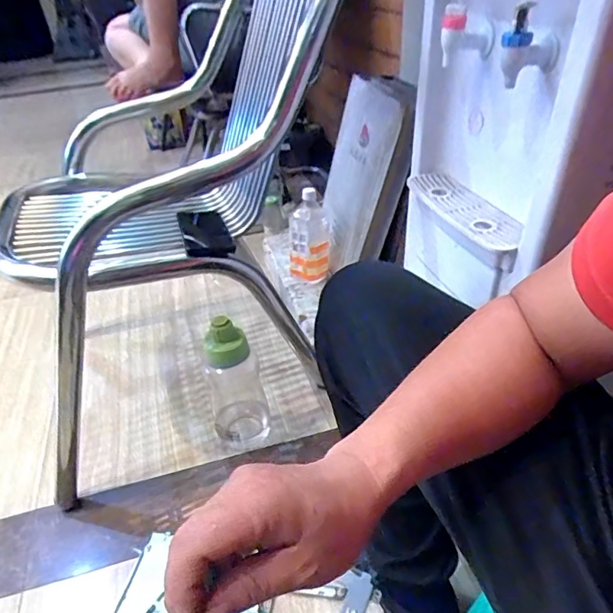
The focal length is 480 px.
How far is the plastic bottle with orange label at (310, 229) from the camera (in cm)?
117.3
